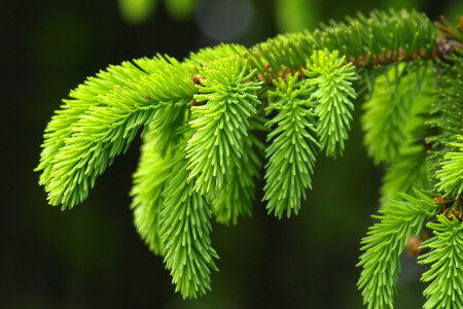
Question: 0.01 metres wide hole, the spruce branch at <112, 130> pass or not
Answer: no

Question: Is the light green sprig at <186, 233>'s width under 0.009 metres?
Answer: no

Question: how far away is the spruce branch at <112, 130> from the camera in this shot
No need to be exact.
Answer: 0.30 metres

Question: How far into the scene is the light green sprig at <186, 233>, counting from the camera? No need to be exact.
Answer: 0.29 metres

